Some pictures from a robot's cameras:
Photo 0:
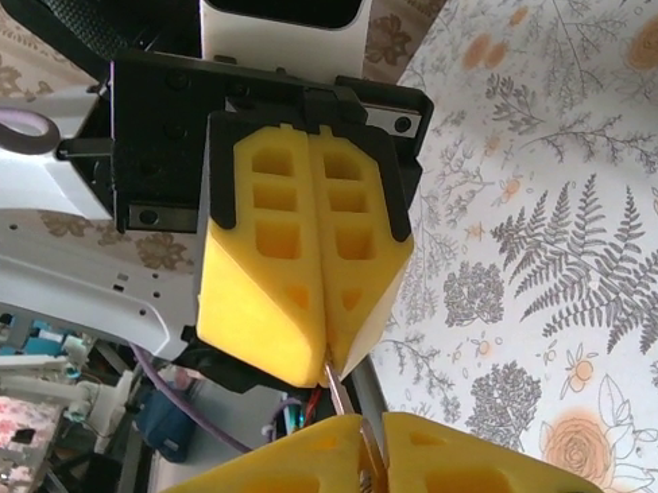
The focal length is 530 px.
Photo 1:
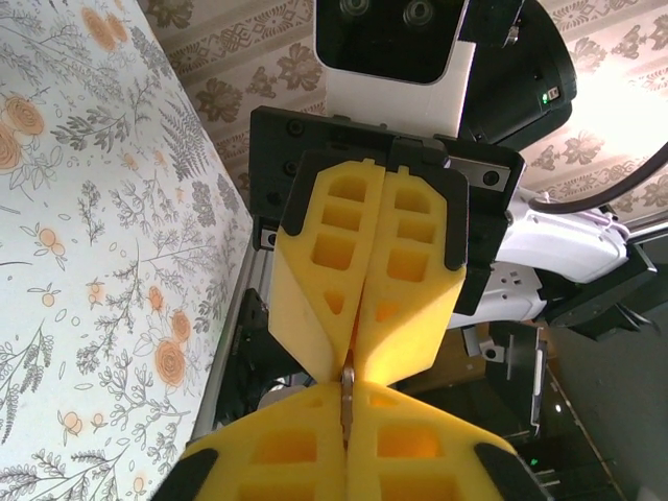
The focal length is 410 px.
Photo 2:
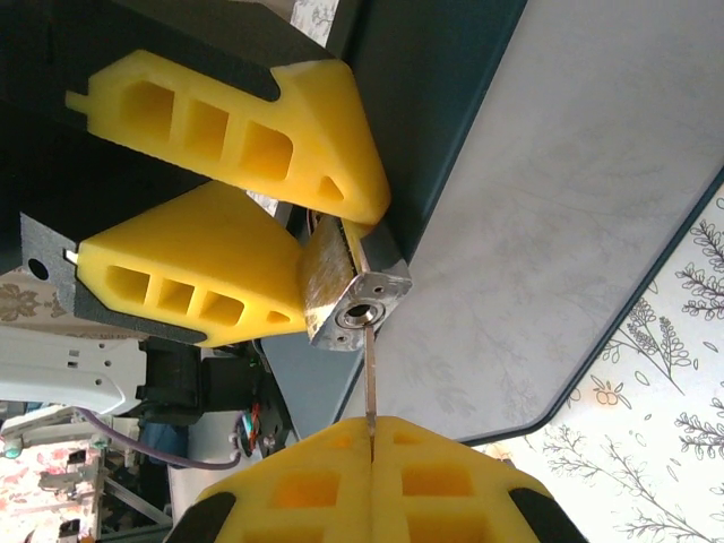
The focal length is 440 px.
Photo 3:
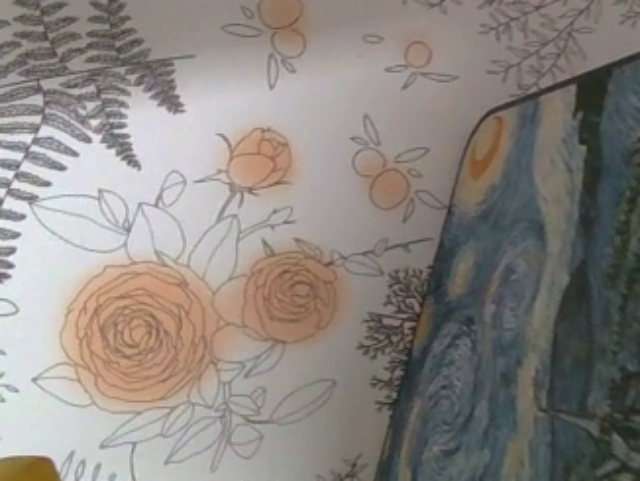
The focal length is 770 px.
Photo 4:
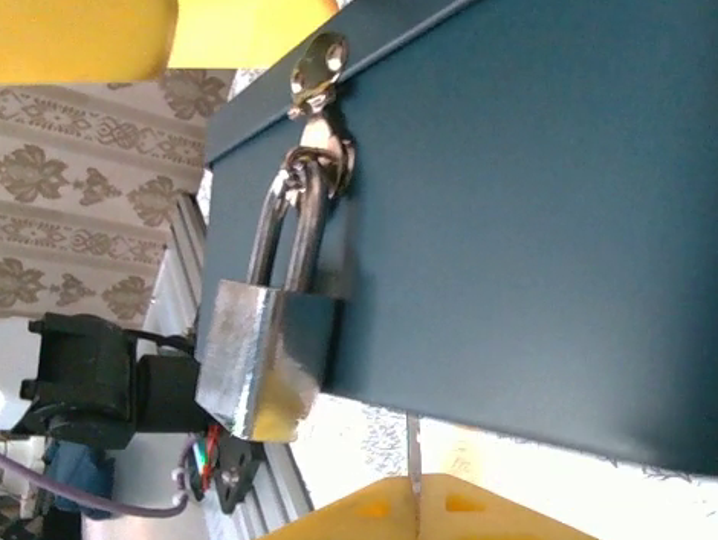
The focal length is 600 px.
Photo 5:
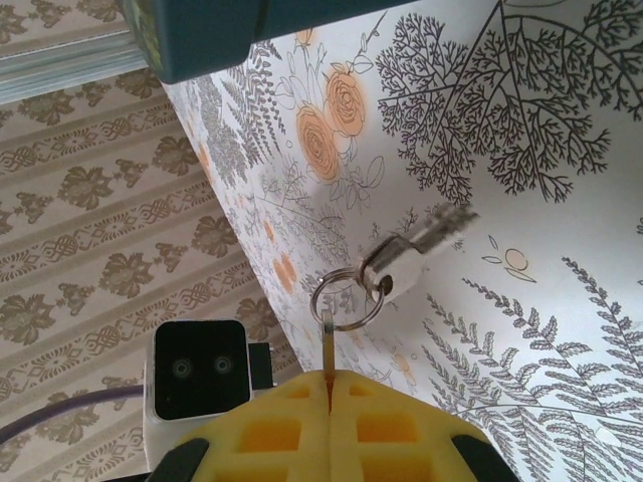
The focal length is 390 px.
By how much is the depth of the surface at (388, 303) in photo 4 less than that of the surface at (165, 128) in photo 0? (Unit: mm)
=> 60
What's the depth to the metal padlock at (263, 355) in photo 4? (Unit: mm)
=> 102
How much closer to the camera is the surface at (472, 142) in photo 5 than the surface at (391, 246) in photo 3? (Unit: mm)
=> 118
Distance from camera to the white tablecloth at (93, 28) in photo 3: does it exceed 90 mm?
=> Yes.
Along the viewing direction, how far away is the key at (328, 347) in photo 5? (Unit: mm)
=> 91
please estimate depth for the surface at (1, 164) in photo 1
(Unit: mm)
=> 247
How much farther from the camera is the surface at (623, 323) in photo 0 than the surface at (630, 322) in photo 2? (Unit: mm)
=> 84
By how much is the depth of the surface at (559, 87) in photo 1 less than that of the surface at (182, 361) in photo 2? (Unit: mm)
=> 266
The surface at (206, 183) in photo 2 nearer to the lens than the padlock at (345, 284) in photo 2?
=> No.
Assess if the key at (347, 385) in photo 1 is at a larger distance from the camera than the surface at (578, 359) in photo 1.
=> No.
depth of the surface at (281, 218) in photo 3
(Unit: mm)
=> 224
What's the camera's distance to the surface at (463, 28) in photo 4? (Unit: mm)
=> 87
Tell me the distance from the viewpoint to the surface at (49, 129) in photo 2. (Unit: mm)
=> 101
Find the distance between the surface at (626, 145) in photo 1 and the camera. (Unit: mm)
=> 681
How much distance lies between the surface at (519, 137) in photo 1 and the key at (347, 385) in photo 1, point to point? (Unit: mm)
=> 190
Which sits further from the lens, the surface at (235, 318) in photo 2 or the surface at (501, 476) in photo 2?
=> surface at (235, 318) in photo 2
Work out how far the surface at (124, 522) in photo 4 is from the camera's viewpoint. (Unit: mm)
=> 750
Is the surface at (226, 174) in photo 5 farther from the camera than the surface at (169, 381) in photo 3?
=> Yes.
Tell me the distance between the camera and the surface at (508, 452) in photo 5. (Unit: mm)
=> 164
